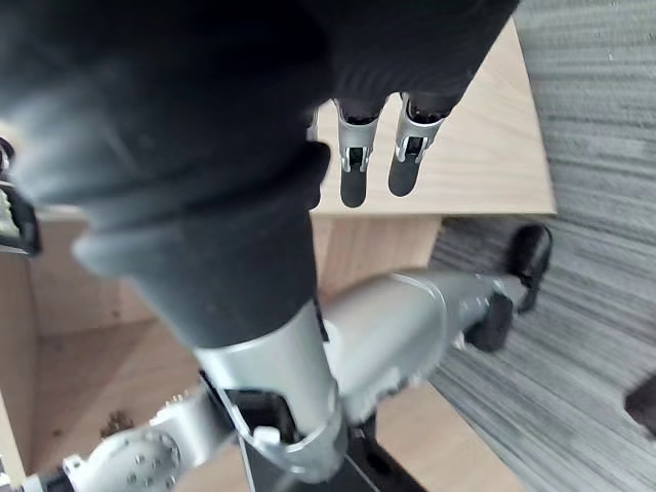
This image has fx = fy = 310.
- Along the viewing direction, how far away is the spot at column 438, row 343?
- 32.0 centimetres
- At what distance from the camera does the spot at column 604, row 241 appear?
- 55.1 centimetres
- Work out how far the spot at column 273, row 258 is from the spot at column 529, row 453.
- 88.3 centimetres
- Compute the depth of the spot at column 244, row 312 in camera coordinates.
- 8.1 centimetres
- Need depth of the spot at column 200, row 165 from the camera.
- 4.8 centimetres
